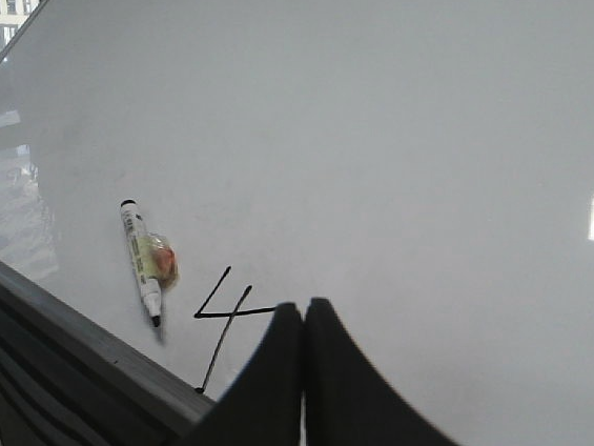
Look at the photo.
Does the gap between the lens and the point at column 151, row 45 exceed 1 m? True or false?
False.

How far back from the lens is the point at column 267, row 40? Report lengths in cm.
49 cm.

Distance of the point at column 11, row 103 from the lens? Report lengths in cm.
71 cm.

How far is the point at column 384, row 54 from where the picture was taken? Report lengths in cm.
41 cm.

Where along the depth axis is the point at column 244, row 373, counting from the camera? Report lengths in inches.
3 in.

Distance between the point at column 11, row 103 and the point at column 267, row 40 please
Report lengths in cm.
42 cm.

